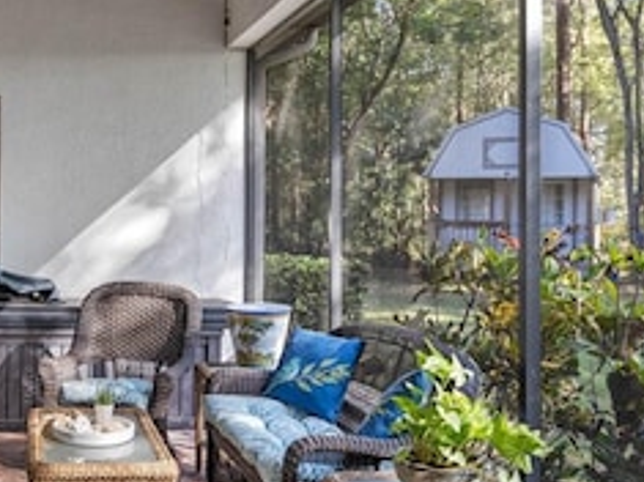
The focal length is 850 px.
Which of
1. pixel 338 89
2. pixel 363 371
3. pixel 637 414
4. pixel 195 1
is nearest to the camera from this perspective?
pixel 637 414

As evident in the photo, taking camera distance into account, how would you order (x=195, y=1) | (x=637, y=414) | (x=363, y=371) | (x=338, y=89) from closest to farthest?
(x=637, y=414) < (x=363, y=371) < (x=338, y=89) < (x=195, y=1)

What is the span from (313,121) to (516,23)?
2180mm

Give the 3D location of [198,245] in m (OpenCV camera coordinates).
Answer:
(-0.88, 0.03, 5.97)

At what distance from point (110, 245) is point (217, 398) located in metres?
2.31

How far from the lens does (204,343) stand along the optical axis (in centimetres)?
529

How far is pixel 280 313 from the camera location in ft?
15.3

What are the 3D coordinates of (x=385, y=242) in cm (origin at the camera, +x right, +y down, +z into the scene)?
(27, 0, 423)

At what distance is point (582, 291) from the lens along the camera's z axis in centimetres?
282

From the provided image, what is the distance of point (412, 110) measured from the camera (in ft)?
13.2

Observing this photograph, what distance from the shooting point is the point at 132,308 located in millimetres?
4769

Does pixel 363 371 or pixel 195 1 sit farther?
pixel 195 1

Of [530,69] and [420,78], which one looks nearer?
[530,69]

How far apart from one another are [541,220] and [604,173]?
0.27m

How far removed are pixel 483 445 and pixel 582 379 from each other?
1.85ft

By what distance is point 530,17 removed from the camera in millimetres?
2944

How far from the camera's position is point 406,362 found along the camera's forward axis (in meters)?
3.35

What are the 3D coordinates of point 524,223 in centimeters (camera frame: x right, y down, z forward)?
(61, -6, 292)

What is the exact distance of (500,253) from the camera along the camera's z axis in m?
3.24

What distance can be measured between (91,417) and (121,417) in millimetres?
205

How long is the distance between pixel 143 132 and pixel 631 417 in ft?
13.1

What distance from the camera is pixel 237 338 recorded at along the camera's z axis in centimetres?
450
